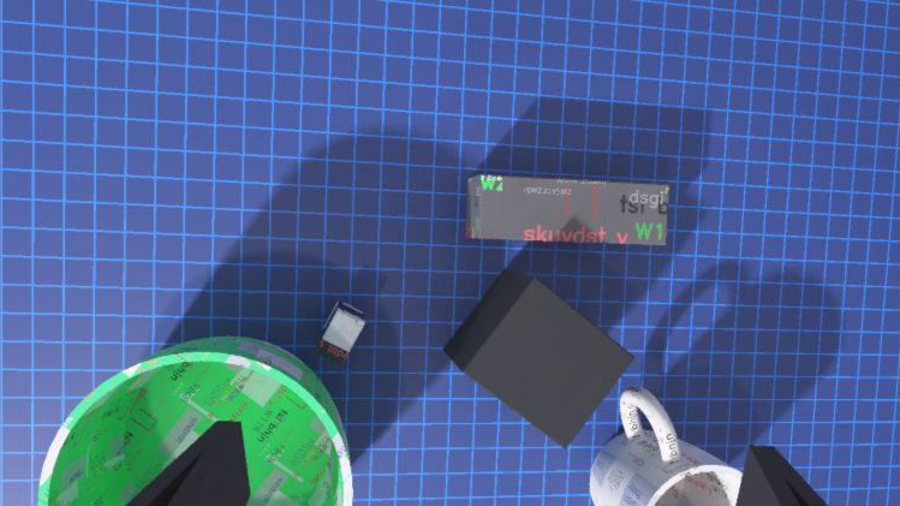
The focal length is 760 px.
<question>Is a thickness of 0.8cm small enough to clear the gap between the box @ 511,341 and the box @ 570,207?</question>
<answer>Yes.</answer>
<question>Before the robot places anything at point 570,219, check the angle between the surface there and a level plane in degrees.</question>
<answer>0</answer>
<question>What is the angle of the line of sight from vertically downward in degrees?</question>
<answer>9</answer>
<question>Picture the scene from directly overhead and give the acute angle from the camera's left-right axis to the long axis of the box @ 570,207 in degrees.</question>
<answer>2</answer>
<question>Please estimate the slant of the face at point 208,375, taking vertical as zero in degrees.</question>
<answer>90</answer>
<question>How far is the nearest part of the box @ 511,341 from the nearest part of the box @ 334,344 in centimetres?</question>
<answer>5.1</answer>
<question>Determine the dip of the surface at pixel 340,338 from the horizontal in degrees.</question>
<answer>0</answer>
